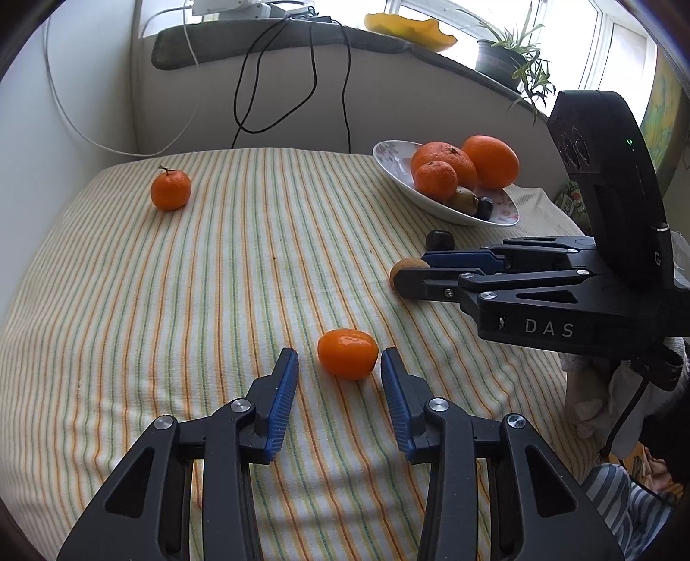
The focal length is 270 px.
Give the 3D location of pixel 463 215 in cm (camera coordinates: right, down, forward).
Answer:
(10.3, -6.0, 19.7)

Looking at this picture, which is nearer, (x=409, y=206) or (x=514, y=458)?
(x=514, y=458)

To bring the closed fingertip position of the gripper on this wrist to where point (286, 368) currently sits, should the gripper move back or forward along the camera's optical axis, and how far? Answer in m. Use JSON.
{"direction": "back", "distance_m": 0.027}

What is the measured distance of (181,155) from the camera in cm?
25.6

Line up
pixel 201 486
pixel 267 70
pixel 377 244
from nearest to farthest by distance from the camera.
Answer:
pixel 201 486
pixel 377 244
pixel 267 70

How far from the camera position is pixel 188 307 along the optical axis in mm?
135

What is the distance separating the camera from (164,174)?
17.3 cm

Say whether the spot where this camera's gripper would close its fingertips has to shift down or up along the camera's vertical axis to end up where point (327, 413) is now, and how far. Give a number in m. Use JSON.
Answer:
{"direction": "down", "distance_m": 0.024}

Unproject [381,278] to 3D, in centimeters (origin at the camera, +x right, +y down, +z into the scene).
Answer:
(2.9, -0.6, 18.0)

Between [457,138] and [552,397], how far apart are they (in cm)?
54.2

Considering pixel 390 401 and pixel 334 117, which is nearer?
pixel 390 401

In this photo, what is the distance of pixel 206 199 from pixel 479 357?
0.246 meters

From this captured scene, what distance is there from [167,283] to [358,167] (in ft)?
0.800

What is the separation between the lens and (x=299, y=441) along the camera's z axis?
10.2 centimetres

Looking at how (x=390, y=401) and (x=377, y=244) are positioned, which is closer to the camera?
(x=390, y=401)

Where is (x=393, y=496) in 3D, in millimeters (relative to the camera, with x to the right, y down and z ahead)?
(24, 93, 89)

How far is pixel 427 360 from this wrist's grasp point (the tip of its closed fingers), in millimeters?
51

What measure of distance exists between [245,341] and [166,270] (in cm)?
7.8

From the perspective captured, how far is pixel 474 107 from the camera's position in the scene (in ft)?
1.365

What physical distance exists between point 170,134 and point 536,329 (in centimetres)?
53.3

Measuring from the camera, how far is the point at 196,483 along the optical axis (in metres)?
0.077

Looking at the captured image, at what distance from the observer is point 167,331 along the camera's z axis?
0.400 ft

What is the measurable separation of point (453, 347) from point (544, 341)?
75 millimetres

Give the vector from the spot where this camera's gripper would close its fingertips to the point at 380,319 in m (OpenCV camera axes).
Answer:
(0.024, -0.015, 0.023)

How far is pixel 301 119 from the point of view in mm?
390

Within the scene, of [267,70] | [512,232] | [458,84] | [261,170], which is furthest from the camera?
[458,84]

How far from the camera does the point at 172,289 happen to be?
14.1 centimetres
